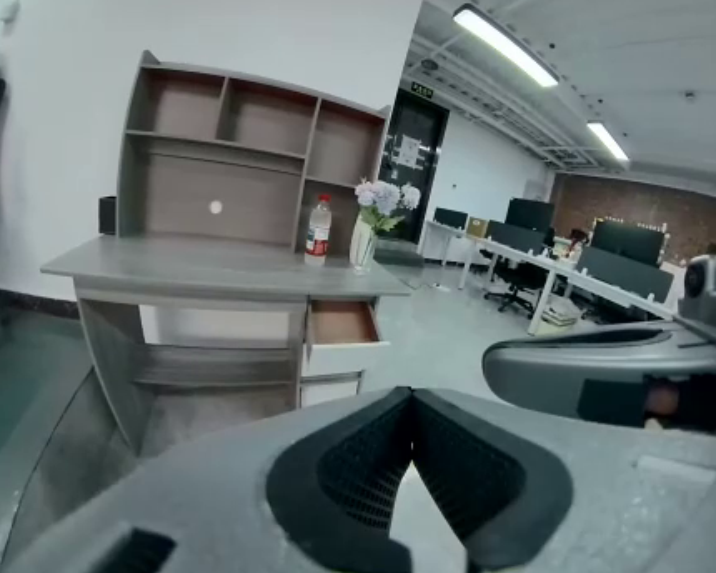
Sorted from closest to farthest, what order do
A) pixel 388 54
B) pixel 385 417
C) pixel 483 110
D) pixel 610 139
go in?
pixel 385 417
pixel 388 54
pixel 610 139
pixel 483 110

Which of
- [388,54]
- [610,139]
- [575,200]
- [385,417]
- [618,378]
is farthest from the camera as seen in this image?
[575,200]

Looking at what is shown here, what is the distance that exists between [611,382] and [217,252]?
0.909 metres

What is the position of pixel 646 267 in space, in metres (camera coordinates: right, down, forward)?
(2.148, -0.105, 1.133)

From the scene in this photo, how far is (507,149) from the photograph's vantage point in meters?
3.875

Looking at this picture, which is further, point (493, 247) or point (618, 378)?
point (493, 247)

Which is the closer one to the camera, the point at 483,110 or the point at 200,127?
the point at 200,127

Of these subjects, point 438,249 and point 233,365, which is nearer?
point 233,365

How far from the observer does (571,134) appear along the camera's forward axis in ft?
9.154

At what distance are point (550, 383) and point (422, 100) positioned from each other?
14.533 ft

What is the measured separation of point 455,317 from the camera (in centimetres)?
237.2

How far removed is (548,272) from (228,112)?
3.232 metres

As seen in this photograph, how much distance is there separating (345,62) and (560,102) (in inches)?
135.10

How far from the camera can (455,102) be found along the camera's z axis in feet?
9.962

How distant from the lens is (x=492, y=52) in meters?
1.831

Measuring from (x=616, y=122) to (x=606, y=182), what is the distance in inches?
76.72

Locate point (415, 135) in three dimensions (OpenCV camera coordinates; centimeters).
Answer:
(84.3, -242.0, 354.1)

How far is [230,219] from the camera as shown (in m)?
0.926

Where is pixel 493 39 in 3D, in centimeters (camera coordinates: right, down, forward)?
(95.3, -194.1, 124.0)

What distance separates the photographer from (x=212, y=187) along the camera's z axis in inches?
33.92

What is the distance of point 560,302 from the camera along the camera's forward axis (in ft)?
6.787

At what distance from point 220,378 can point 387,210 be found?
0.833 metres

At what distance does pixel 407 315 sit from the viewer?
2251 millimetres
